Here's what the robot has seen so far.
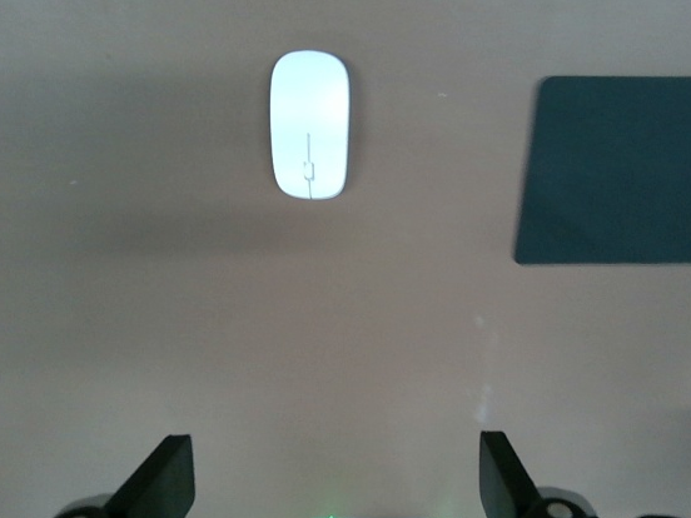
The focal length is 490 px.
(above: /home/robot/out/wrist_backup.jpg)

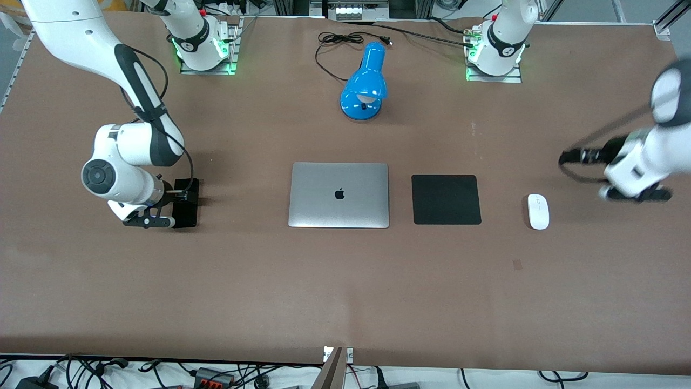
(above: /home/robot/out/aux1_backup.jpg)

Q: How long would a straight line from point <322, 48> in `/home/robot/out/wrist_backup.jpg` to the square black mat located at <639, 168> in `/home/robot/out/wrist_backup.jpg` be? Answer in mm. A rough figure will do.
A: 275
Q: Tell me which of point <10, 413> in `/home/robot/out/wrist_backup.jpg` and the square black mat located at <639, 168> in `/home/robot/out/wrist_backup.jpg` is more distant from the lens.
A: point <10, 413> in `/home/robot/out/wrist_backup.jpg`
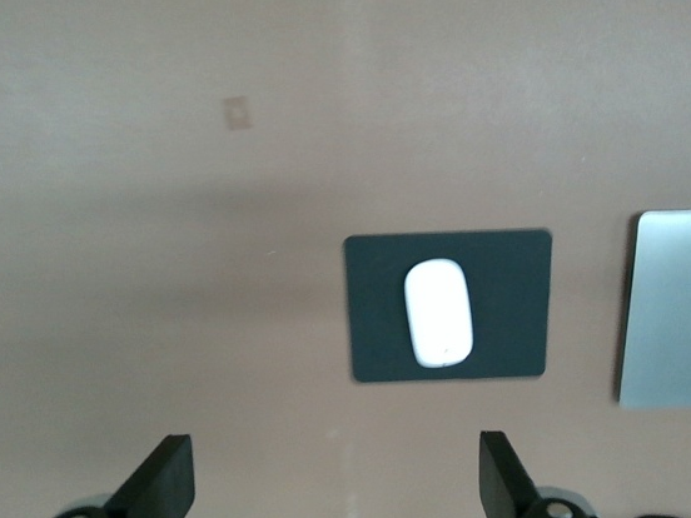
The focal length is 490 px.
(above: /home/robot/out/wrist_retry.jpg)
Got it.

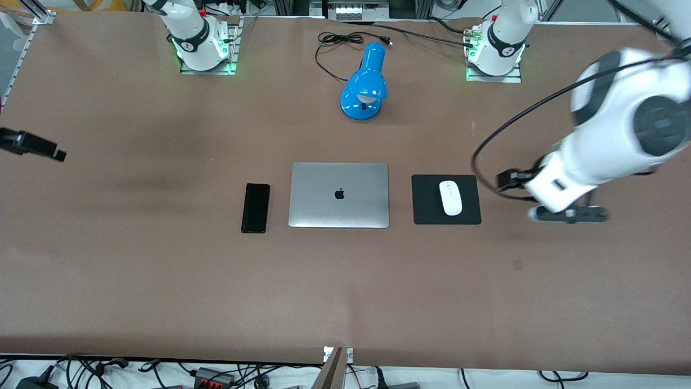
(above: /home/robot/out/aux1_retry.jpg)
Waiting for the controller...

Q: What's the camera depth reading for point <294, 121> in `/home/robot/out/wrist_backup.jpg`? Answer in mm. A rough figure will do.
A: 369
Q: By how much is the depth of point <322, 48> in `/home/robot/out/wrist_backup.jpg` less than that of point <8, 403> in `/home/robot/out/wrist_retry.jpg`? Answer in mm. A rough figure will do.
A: 204
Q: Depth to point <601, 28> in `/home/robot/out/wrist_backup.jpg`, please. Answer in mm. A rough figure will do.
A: 342
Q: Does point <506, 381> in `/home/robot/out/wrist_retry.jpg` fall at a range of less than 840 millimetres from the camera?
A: yep
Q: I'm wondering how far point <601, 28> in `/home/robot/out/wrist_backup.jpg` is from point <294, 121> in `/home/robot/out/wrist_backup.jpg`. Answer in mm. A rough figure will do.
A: 236
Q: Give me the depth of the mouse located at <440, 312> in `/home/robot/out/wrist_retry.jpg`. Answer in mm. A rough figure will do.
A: 490
